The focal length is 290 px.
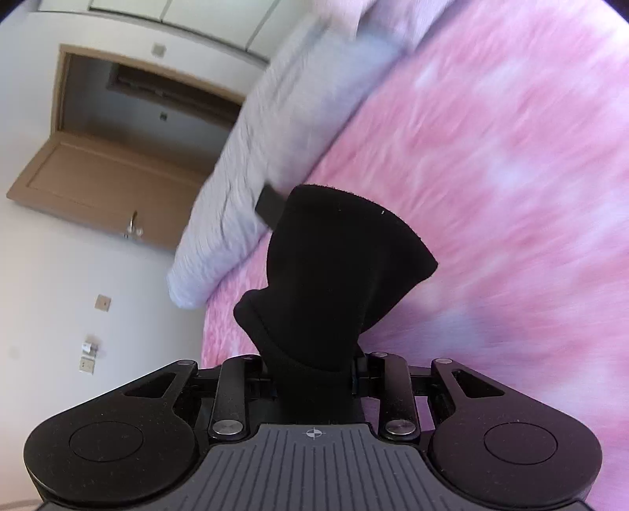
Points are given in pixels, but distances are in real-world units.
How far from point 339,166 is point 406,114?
0.157 m

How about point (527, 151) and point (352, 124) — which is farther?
point (352, 124)

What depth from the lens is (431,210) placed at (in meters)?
0.309

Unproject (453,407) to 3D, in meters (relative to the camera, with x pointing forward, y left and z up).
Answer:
(0.063, -0.038, -0.034)

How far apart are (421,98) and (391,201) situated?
171mm

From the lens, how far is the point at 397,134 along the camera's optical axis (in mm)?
382

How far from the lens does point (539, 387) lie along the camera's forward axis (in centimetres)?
16.3

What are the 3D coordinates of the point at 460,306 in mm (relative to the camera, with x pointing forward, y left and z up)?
(252, -148, -32)

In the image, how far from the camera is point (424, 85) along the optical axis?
34.9 cm

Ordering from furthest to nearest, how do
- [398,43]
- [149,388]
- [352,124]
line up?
[352,124] → [398,43] → [149,388]

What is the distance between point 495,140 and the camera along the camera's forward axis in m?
0.245

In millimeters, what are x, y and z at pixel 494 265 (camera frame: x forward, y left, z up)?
(230, -173, 7)

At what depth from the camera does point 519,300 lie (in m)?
0.201

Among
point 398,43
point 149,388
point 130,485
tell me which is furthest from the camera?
point 398,43

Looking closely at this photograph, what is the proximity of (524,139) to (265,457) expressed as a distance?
12.99 inches

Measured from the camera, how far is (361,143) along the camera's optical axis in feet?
1.491

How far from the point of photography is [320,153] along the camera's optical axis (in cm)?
52.5

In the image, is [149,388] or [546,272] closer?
[149,388]

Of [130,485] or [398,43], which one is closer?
[130,485]

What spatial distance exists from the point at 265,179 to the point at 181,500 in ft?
1.934

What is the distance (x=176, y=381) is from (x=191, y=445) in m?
0.029

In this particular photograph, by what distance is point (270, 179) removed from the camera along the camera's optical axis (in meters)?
0.572

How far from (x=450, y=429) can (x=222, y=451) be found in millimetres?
50
